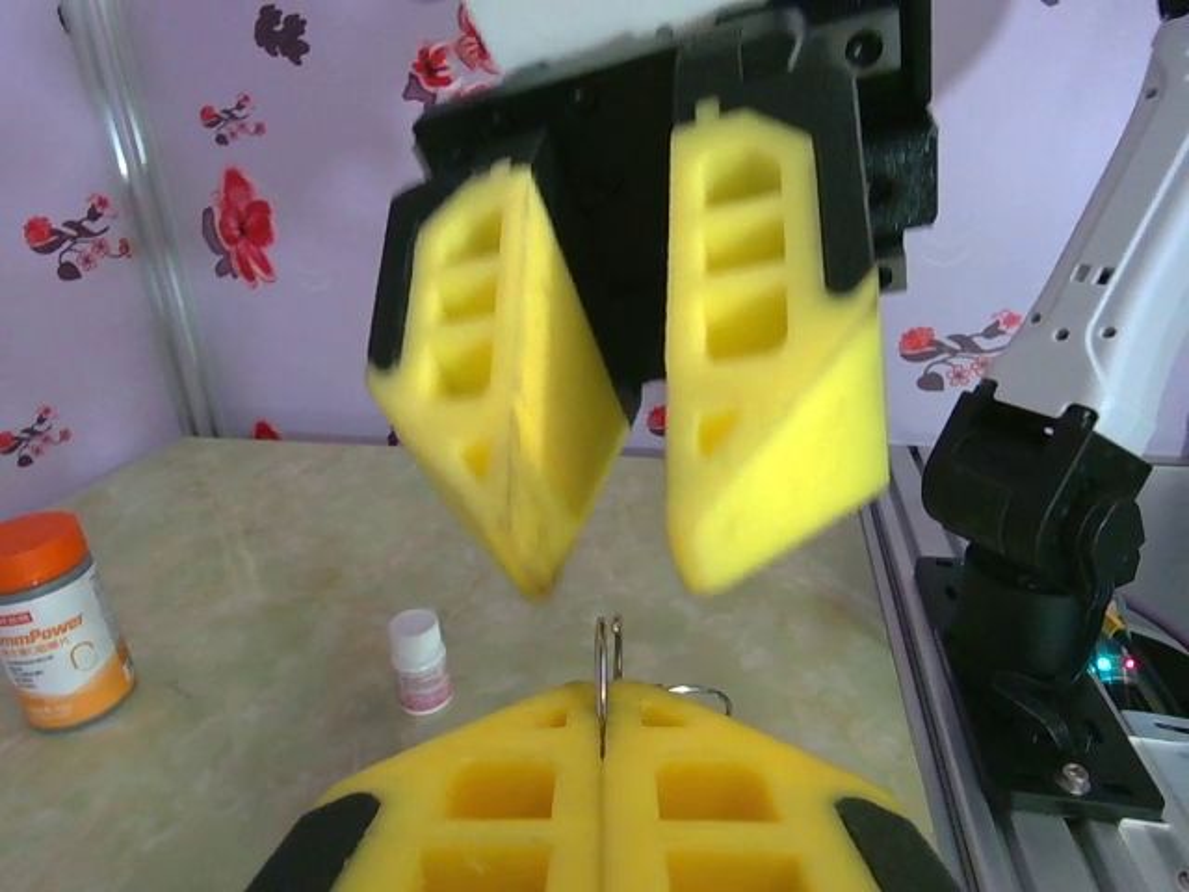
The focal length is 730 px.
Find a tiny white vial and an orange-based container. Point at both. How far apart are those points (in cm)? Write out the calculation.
Tiny white vial: at (415, 632), depth: about 37.7 cm
Orange-based container: at (64, 651), depth: about 37.4 cm
Offset across the image: about 18.2 cm
Depth offset = 37.7 - 37.4 = 0.3 cm
Straight-line distance = sqrt(offset across the image^2 + depth offset^2) = sqrt(18.2^2 + 0.3^2) = 18.2 cm
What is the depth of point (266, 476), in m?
0.696
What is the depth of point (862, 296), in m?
0.085
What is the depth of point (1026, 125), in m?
0.575
